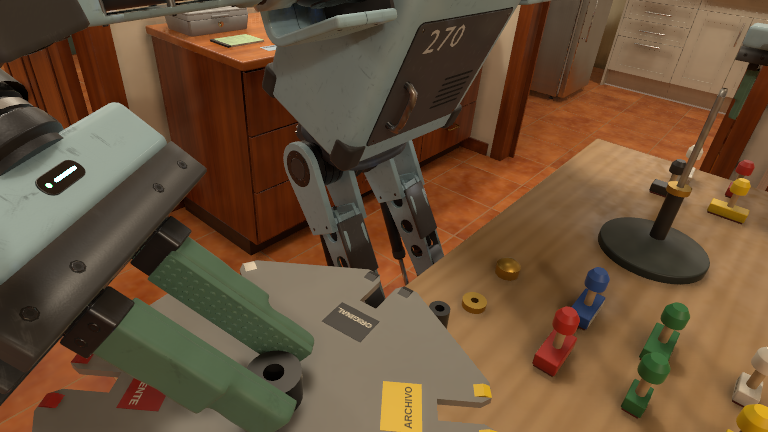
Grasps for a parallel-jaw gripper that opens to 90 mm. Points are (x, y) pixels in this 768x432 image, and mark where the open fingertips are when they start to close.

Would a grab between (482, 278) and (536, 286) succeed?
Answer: No

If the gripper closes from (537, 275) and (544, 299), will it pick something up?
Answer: No

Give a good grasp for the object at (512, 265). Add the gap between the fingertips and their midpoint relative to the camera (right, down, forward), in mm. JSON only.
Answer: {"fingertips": [[480, 269], [533, 274]], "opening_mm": 66, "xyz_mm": [155, 70, 602]}

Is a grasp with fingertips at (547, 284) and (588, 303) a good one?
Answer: No

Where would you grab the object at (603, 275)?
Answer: [[571, 285], [612, 302]]

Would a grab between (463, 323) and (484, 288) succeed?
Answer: Yes

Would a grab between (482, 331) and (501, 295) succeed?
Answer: No

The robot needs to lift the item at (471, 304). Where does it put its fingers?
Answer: [[452, 299], [494, 310]]

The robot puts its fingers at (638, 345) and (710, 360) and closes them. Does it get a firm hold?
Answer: No

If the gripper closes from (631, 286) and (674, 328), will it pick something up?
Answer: No

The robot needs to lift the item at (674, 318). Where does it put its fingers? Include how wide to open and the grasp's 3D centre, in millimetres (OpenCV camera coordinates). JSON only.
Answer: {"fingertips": [[649, 330], [686, 330]], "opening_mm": 40, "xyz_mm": [290, 117, 490]}

